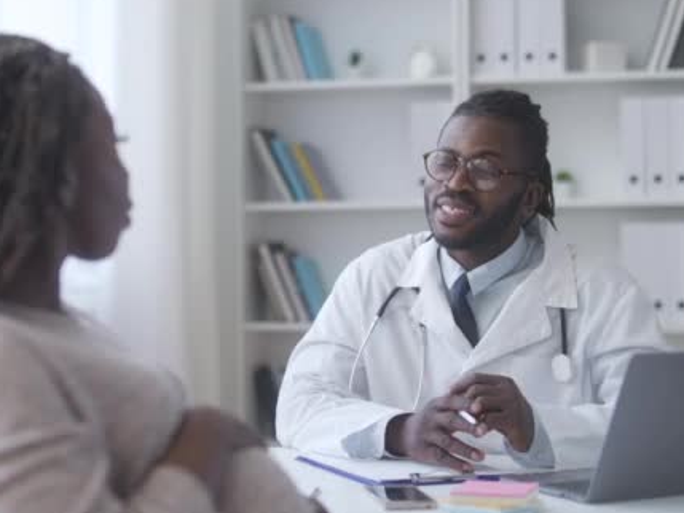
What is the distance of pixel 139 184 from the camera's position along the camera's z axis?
3.33m

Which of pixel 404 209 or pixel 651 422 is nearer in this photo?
pixel 651 422

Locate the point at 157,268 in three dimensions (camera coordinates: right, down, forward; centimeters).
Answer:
(-54, 3, 333)

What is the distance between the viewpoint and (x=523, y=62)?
142 inches

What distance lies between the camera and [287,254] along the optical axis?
3.83 meters

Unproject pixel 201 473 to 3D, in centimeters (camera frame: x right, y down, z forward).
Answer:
(-11, 18, 94)

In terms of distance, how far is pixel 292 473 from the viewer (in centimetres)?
158

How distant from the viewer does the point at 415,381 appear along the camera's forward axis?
2041 mm

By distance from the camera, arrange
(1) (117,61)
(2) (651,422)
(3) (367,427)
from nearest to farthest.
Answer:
1. (2) (651,422)
2. (3) (367,427)
3. (1) (117,61)

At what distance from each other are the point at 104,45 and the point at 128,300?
0.74m

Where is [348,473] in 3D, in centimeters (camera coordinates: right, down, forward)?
(1, 29, 155)

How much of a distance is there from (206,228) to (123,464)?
2.70 m

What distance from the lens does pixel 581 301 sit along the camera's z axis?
2.00 m

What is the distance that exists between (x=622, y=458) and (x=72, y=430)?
73cm

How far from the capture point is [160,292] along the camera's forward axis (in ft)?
10.9

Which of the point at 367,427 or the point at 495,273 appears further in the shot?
the point at 495,273

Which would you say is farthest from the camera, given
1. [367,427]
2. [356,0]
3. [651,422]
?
[356,0]

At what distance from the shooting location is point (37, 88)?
94cm

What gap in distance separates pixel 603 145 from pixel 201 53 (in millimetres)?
1337

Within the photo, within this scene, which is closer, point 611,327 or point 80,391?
point 80,391

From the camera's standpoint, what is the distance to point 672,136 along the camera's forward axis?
11.8 ft

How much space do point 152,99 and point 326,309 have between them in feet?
4.78

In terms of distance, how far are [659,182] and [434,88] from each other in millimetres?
787
